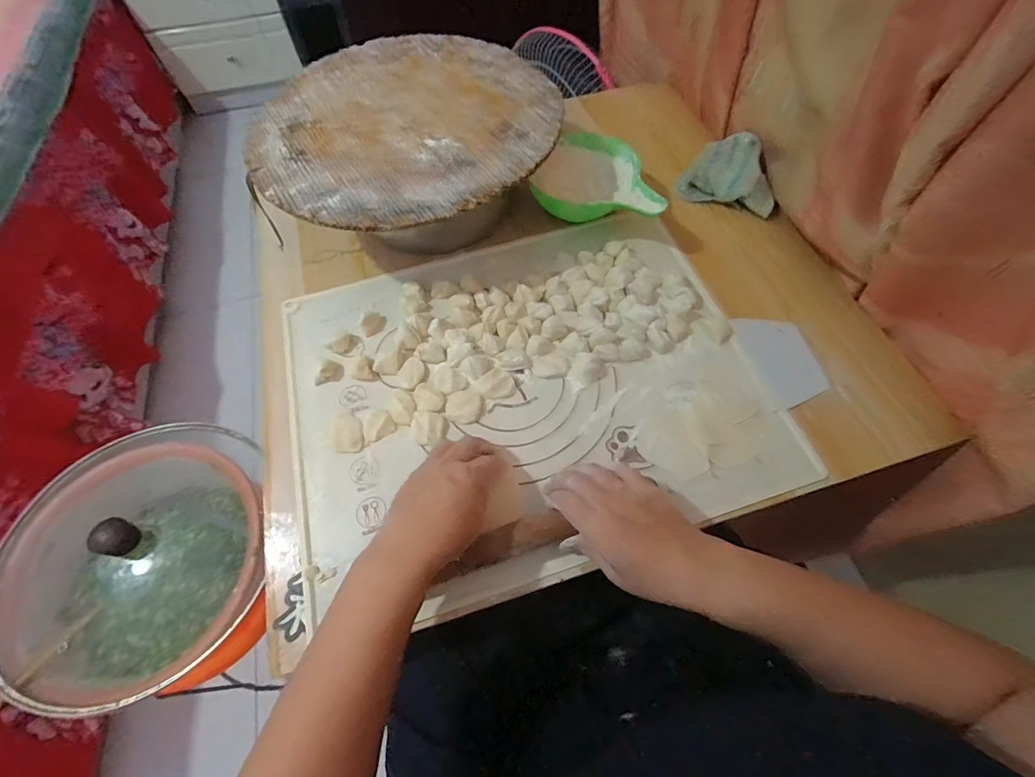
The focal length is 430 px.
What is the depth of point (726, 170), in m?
0.574
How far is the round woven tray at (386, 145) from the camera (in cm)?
51.0
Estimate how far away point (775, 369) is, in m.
0.487
